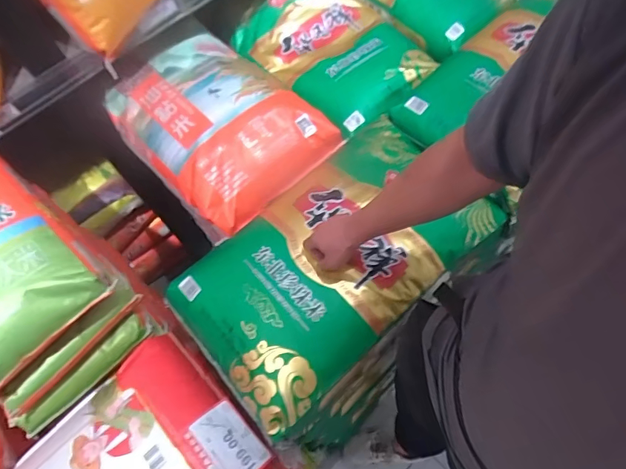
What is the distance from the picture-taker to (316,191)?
870 mm

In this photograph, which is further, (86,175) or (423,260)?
(86,175)

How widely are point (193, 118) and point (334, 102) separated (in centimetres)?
32.4

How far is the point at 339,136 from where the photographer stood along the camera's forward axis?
957 millimetres

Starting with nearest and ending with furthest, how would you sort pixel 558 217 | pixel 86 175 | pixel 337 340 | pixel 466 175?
pixel 558 217 < pixel 466 175 < pixel 337 340 < pixel 86 175

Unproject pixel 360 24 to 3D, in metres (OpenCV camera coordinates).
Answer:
(0.134, -0.587, 1.172)

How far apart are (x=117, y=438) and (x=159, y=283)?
0.928 meters

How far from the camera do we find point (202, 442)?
2.359ft

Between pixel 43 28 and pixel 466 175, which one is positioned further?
pixel 43 28

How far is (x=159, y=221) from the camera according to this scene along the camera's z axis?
1370mm

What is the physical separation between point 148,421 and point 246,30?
978 mm

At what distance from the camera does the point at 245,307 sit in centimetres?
77.6

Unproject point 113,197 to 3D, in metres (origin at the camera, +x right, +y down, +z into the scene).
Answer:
(-0.566, -0.106, 1.189)

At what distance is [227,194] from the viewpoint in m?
0.877

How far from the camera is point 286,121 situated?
2.995 feet

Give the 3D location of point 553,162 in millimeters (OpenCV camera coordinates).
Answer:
(167, -50, 291)

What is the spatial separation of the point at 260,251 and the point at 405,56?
0.625 m

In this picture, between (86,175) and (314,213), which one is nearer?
(314,213)

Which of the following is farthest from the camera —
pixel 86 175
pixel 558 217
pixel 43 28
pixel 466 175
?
pixel 86 175

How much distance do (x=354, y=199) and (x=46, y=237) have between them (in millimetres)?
566

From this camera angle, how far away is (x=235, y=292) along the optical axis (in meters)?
0.792

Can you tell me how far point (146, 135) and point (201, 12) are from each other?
1.164ft

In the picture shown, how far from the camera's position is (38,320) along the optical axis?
0.684m
